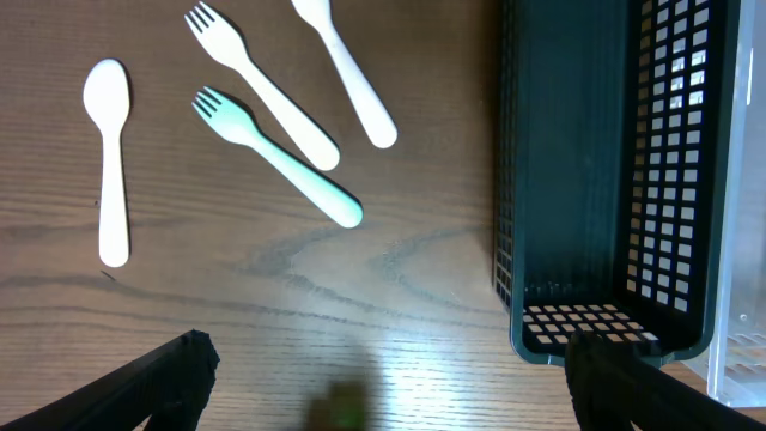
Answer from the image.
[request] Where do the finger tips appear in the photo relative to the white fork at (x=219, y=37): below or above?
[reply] below
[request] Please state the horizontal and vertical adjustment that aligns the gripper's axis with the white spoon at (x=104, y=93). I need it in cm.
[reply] left: 21.5 cm / up: 2.6 cm
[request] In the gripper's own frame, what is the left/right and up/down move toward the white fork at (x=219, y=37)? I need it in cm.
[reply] left: 12.5 cm / up: 6.5 cm
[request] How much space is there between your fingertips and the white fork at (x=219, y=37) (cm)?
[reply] 28.7 cm
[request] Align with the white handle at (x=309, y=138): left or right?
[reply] left
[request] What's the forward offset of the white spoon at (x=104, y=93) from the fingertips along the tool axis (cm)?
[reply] 23.4 cm
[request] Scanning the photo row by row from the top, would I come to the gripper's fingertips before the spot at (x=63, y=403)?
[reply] yes
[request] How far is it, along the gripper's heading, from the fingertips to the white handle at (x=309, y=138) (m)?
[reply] 0.227 m
